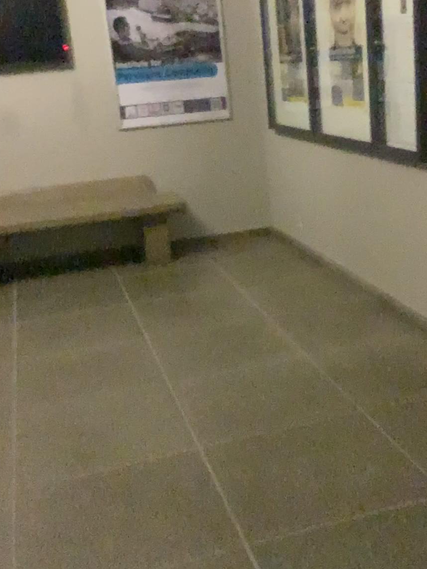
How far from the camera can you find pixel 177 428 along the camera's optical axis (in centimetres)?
328

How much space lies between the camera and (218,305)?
4.70m

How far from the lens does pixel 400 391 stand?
3.38 meters

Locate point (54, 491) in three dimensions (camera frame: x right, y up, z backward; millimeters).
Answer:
(-561, -737, -2904)

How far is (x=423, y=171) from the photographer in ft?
12.3

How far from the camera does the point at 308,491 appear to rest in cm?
271

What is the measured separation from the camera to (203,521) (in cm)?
262

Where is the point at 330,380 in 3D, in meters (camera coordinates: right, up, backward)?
(0.52, -0.43, -3.57)

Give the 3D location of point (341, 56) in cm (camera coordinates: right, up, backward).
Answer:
(73, 130, -449)

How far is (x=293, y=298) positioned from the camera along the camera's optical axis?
4.68 meters

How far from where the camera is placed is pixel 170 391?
11.9ft

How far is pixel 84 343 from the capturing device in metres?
4.36
